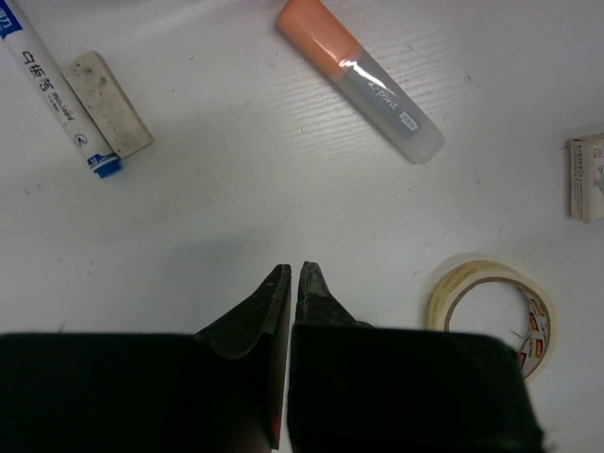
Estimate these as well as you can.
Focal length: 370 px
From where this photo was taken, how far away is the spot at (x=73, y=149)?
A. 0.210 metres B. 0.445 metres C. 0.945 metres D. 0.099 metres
A
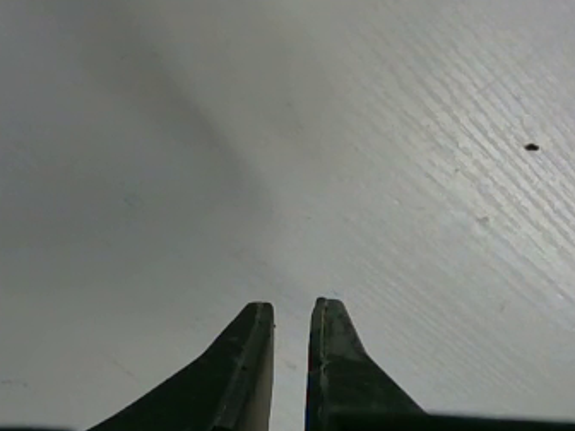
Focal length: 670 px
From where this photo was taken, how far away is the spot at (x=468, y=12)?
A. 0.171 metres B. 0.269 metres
A
